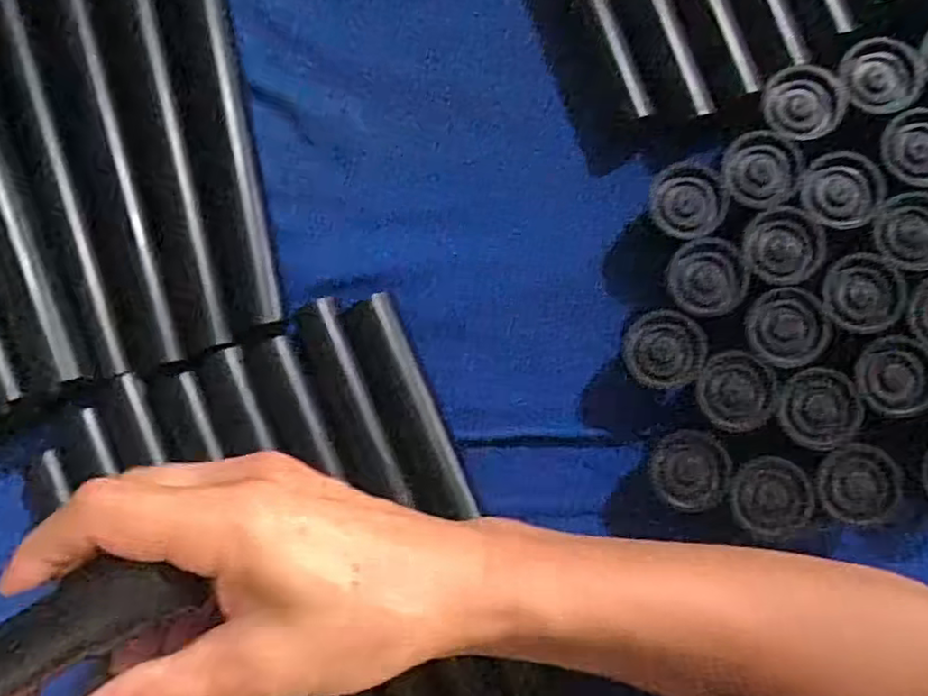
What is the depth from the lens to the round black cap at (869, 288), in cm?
29.1
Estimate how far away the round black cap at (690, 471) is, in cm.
29.5
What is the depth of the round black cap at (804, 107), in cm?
30.2
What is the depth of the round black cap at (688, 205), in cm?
30.5
